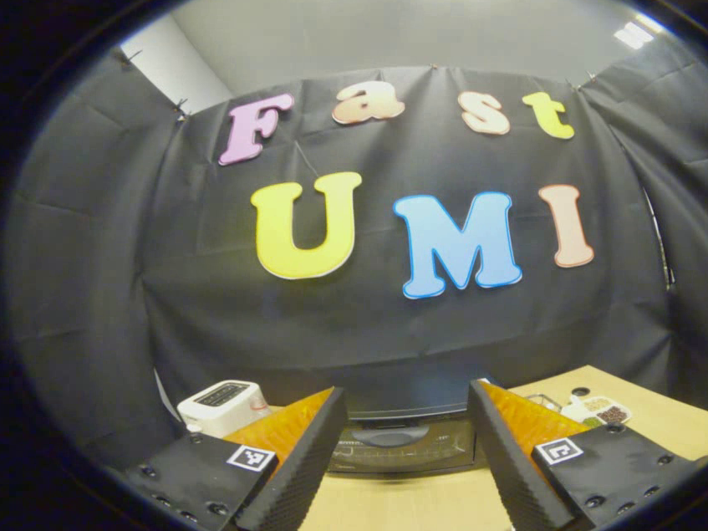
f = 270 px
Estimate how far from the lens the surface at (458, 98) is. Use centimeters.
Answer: Around 75.7cm
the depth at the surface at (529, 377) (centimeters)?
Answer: Around 64.6cm
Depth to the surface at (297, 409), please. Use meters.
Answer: Around 0.115m
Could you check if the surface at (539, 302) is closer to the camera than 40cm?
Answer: No
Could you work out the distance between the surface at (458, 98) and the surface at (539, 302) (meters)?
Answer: Around 0.873m
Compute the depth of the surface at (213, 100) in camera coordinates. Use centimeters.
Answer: Around 90.7cm
